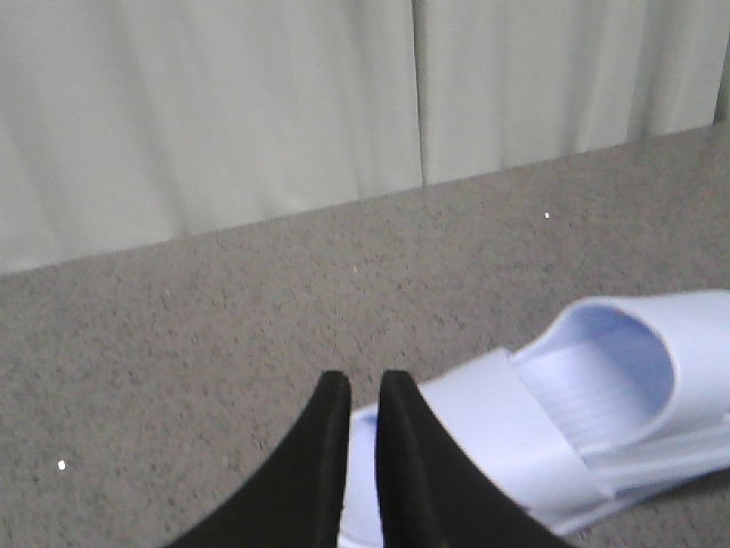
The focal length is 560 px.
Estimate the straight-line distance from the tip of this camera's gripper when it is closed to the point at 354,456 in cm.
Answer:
18.8

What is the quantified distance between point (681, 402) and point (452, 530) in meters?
0.22

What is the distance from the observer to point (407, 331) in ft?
1.35

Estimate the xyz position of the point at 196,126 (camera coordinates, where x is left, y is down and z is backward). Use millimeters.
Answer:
(150, -111, -501)

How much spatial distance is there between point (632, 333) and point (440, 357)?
12.2 cm

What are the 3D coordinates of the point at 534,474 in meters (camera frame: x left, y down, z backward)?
(-0.076, 0.100, -0.256)

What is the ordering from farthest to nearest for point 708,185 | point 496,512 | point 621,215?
point 708,185 → point 621,215 → point 496,512

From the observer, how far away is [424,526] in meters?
0.07

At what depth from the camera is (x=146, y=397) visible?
37.4 cm

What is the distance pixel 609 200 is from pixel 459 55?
20.5 centimetres

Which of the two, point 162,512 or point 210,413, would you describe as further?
point 210,413

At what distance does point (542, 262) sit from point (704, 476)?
0.681ft

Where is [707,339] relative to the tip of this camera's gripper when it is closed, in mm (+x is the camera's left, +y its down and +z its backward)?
(-156, 7, -142)

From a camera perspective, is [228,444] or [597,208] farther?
[597,208]

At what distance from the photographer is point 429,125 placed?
57.2 centimetres

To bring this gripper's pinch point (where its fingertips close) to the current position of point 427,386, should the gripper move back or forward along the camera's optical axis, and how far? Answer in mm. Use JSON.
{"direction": "forward", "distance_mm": 187}

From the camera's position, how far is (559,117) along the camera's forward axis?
630 millimetres

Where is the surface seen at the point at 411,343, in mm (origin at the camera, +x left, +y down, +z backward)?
(-32, 65, -402)

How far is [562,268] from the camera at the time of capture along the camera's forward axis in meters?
0.47

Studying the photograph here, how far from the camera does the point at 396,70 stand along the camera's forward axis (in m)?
0.53

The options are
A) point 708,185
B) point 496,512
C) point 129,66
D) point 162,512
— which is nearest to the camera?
point 496,512

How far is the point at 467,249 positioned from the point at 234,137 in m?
0.23

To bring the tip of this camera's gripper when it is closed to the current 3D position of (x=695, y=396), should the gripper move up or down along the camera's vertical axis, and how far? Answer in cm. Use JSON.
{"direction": "down", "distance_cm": 2.9}

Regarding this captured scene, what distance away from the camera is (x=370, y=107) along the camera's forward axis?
542 millimetres

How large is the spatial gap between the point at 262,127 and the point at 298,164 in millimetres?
51

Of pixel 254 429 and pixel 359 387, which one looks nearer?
pixel 254 429

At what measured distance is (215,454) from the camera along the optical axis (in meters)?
0.33
